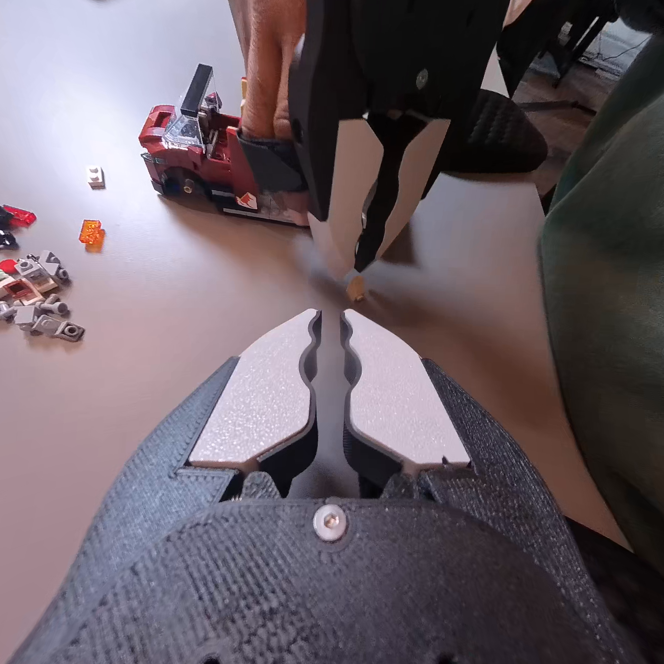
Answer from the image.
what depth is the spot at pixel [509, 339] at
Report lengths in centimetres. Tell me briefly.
I'd say 21.2cm.
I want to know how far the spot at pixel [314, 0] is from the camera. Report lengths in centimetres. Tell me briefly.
The camera is 8.0cm from the spot at pixel [314, 0].
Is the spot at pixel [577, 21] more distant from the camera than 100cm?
Yes.
